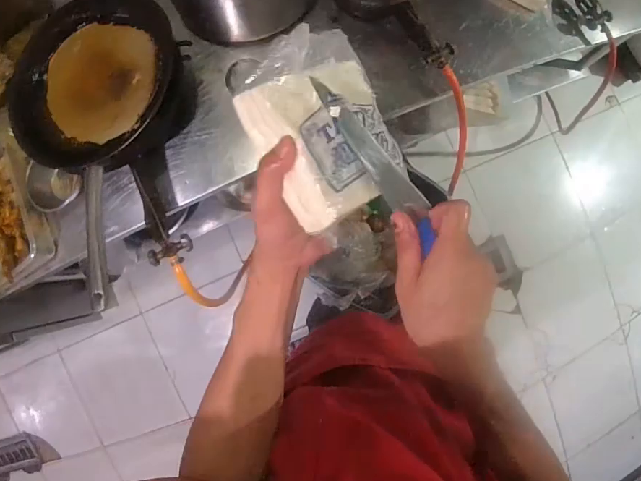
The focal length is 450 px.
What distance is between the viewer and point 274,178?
1.114 feet

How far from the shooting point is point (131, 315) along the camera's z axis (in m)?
1.42

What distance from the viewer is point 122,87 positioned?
657mm

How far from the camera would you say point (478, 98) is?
1.19 meters

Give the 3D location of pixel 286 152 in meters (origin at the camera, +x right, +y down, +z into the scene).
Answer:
(-0.025, -0.065, 0.328)

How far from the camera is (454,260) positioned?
1.117 ft

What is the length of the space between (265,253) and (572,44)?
896mm

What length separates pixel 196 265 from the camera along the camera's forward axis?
1255mm

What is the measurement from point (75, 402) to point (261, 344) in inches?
56.51

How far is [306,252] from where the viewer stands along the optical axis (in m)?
0.39

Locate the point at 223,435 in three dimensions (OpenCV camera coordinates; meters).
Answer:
(-0.086, 0.173, 0.362)

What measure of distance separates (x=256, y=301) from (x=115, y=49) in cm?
55.4

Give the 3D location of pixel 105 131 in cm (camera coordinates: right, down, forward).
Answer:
(-35.0, -17.8, 65.1)

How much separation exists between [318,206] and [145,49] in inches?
20.69

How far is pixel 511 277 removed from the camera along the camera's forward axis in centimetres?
146.1

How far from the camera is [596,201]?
1490 millimetres

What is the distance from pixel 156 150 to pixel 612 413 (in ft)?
6.11

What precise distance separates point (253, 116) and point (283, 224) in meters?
0.09
